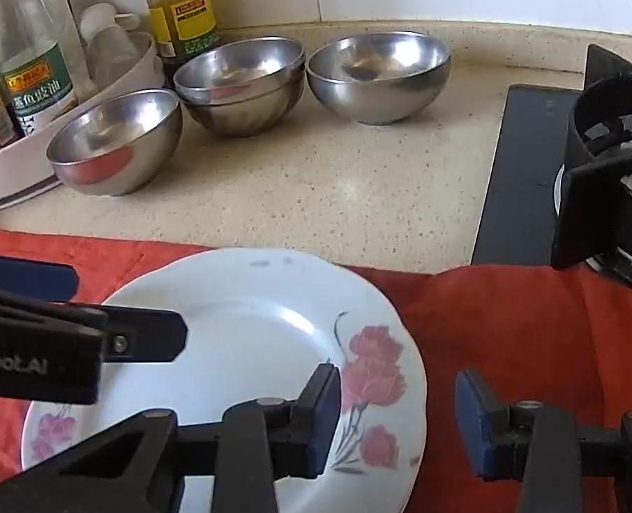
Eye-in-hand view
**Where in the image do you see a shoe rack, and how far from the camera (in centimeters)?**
I don't see a shoe rack.

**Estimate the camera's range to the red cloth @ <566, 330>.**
Close to 20.9 cm.

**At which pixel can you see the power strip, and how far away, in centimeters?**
This image doesn't seem to have a power strip in it.

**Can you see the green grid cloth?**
No.

